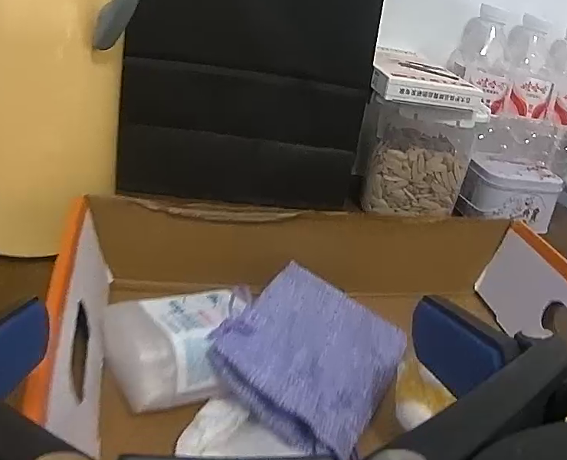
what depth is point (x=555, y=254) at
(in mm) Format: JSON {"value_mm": 381}
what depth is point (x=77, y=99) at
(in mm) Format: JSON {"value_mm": 362}
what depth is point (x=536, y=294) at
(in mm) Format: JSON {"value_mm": 390}
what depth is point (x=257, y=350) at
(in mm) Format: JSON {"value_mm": 279}
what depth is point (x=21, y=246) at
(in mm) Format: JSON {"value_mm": 385}
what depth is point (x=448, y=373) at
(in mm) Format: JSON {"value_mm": 126}
